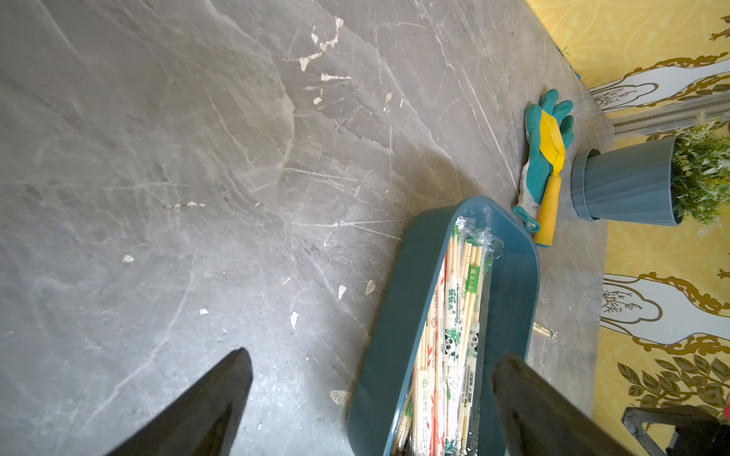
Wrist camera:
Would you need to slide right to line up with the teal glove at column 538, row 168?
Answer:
Yep.
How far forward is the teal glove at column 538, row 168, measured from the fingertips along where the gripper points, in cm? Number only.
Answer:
30.9
